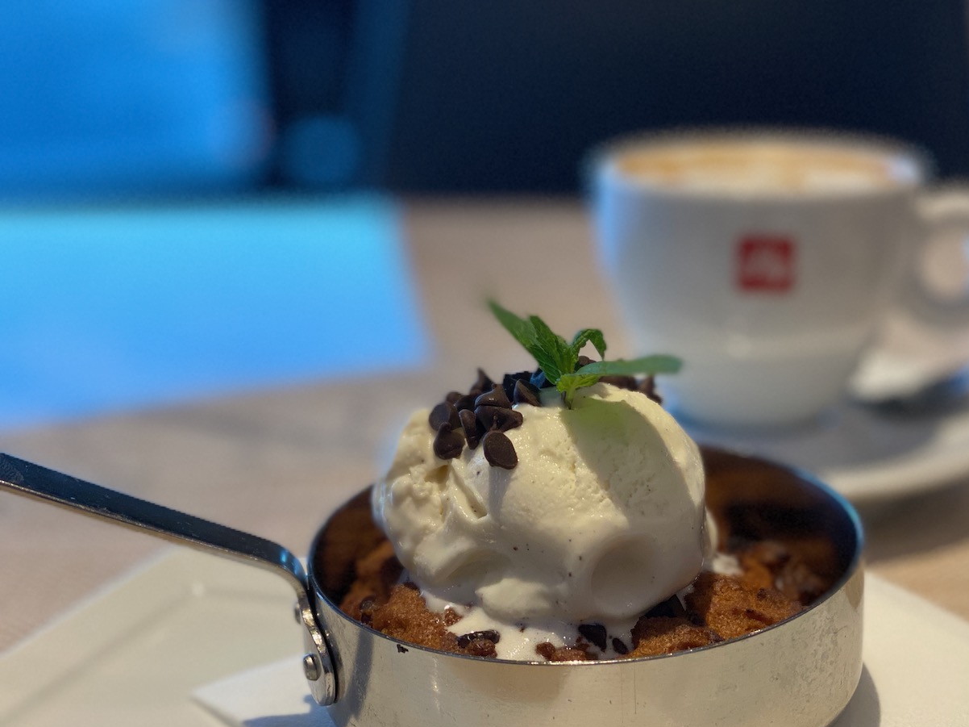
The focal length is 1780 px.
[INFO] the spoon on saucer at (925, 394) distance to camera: 52.5 cm.
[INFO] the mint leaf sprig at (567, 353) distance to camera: 35.5 cm.
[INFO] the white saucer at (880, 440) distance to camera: 50.6 cm.
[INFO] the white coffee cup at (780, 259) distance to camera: 48.9 cm.
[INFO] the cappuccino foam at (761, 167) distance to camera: 55.0 cm.
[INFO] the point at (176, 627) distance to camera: 40.2 cm.
